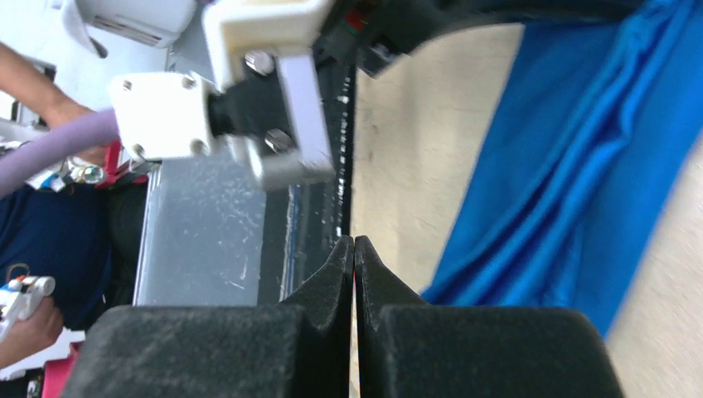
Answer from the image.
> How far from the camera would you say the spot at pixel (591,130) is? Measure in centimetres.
About 14.7 cm
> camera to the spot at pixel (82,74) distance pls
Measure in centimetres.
About 220.2 cm
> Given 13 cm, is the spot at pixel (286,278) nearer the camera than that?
No
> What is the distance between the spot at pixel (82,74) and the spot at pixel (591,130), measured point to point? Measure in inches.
About 112.0 in
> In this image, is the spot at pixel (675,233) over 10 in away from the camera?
No
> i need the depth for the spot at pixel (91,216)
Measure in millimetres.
About 828 mm
